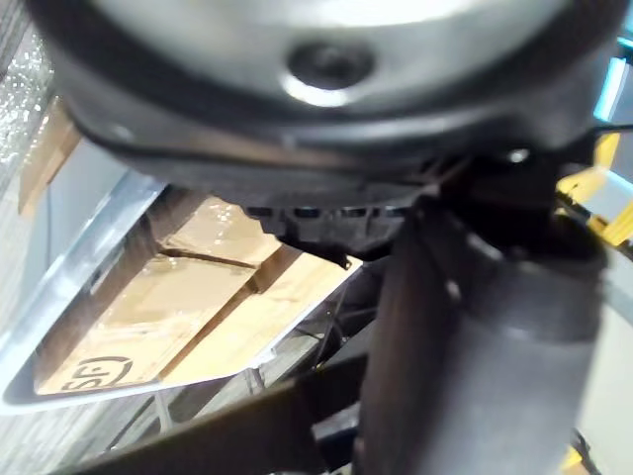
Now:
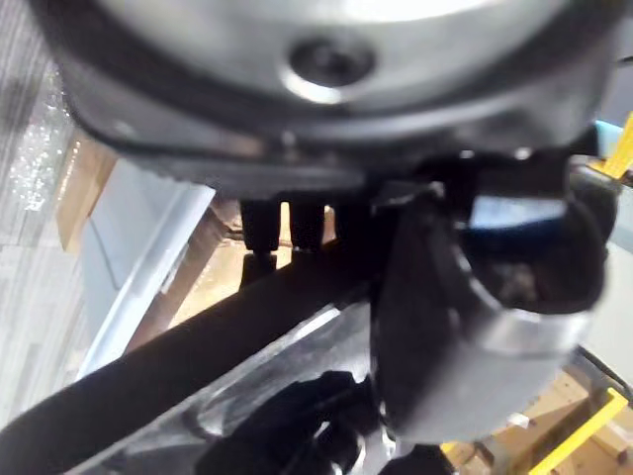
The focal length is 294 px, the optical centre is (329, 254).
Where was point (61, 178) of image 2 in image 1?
[34, 135]
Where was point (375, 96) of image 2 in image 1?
moved
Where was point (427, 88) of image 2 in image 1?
moved
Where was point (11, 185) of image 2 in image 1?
out of view
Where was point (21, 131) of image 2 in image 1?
out of view
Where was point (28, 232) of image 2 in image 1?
out of view
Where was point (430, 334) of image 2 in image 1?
on the gripper
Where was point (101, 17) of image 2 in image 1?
on the gripper
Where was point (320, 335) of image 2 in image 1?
out of view
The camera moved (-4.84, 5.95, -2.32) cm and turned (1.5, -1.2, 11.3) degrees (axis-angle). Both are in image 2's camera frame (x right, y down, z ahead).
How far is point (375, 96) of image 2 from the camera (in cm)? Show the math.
In image 1: it moved, so can't triangulate
Estimated depth ~ 4.7 cm
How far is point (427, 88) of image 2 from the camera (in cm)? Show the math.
In image 1: it moved, so can't triangulate
Estimated depth ~ 4.6 cm
